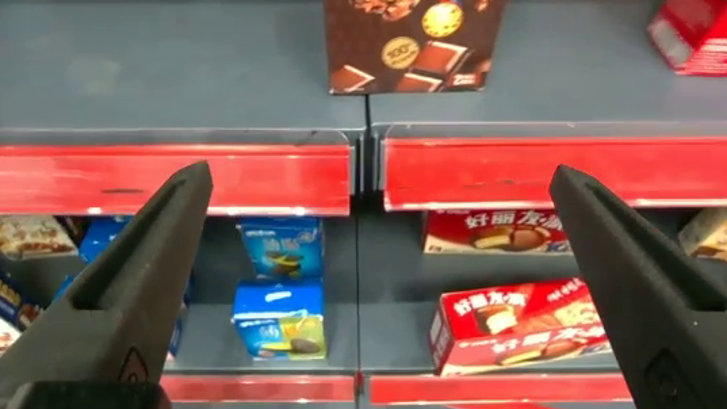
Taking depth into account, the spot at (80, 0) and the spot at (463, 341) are 0.47 meters apart.
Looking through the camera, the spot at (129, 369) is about 0.08 meters away.
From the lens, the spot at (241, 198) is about 0.26 meters away.
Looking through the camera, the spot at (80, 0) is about 0.32 meters away.
